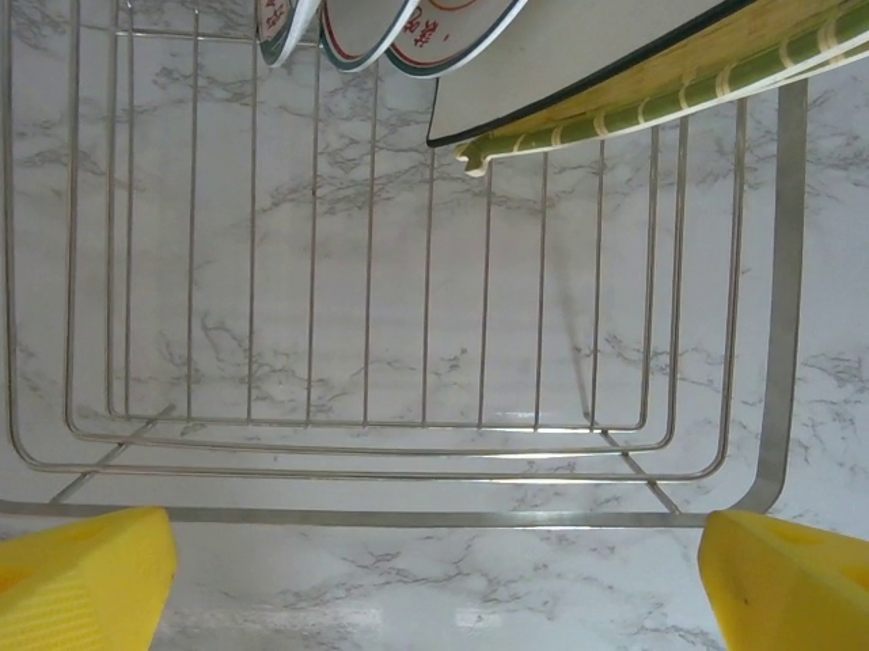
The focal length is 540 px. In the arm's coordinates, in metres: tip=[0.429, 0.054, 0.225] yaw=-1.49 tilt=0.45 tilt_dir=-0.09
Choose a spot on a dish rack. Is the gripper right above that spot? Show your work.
Dish rack: pixel (234, 419)
Spot straight below the gripper: (409, 398)
Gap right in the image: about -0.098 m
Gap up in the image: about -0.011 m
Image right, in the arm's axes = (cos(yaw), sin(yaw)) = (cos(-1.49), sin(-1.49)) = (0.081, -0.997)
Image up, in the arm's axes = (-sin(yaw), cos(yaw)) = (0.997, 0.081)
Move = gap right * image right + gap up * image up = -0.098 * (0.081, -0.997) + (-0.011) * (0.997, 0.081) = (-0.019, 0.097) m
New position = tip + move = (0.429, 0.054) + (-0.019, 0.097) = (0.410, 0.151) m
Length of the move = sqrt((-0.019)^2 + 0.097^2) = 0.099 m
Lined up (within 0.02 m)? 0.099 >= 0.02, so no
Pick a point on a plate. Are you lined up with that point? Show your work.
Plate: pixel (444, 33)
Spot straight below the gripper: (409, 398)
Gap right in the image: about 0.014 m
Gap up in the image: about 0.167 m
Image right, in the arm's axes = (cos(yaw), sin(yaw)) = (cos(-1.49), sin(-1.49)) = (0.081, -0.997)
Image up, in the arm's axes = (-sin(yaw), cos(yaw)) = (0.997, 0.081)
Move = gap right * image right + gap up * image up = 0.014 * (0.081, -0.997) + 0.167 * (0.997, 0.081) = (0.168, 0.000) m
New position = tip + move = (0.429, 0.054) + (0.168, 0.000) = (0.597, 0.054) m
Length of the move = sqrt(0.168^2 + 0.000^2) = 0.168 m
Lined up (within 0.02 m)? 0.168 >= 0.02, so no
